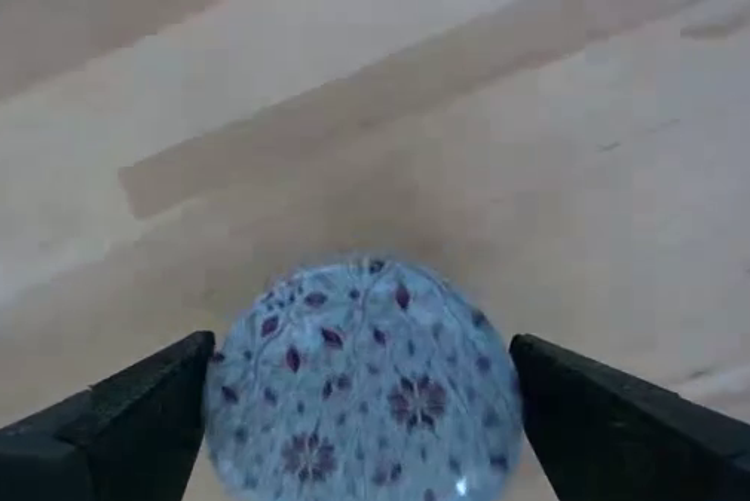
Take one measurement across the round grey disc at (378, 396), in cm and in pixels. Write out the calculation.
Real span ~ 5.9 cm
Endpoints: (204, 396), (519, 396)
Apparent span = 519 - 204 = 315 px
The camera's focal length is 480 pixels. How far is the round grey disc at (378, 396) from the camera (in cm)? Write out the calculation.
Depth = focal length * real span / apparent span = 480 * 5.9 / 315 = 9.0 cm
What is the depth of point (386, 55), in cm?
11.8
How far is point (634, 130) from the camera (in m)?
0.11
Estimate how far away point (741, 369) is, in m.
0.12
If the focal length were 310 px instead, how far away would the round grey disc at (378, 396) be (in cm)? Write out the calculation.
Depth = focal length * real span / apparent span = 310 * 5.9 / 315 = 5.8 cm
